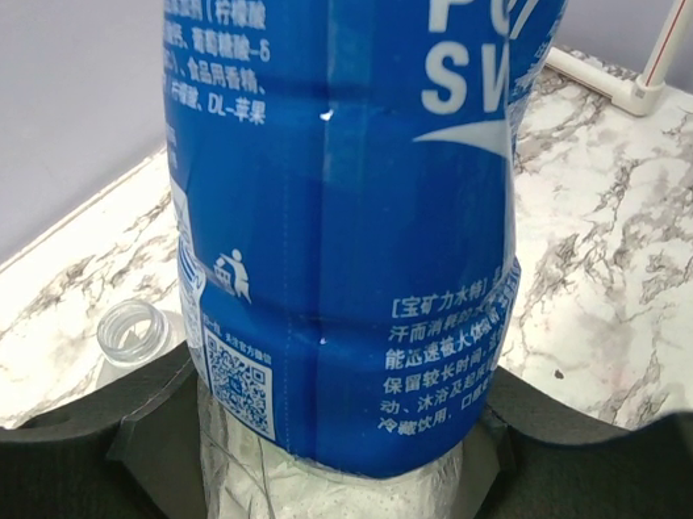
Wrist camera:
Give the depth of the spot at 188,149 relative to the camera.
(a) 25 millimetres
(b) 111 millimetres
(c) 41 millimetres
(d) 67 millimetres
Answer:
d
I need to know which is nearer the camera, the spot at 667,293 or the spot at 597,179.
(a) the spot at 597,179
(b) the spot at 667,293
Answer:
b
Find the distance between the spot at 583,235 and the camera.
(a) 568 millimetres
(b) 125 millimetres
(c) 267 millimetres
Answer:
a
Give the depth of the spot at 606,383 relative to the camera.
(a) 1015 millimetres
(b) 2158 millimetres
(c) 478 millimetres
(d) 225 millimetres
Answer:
c
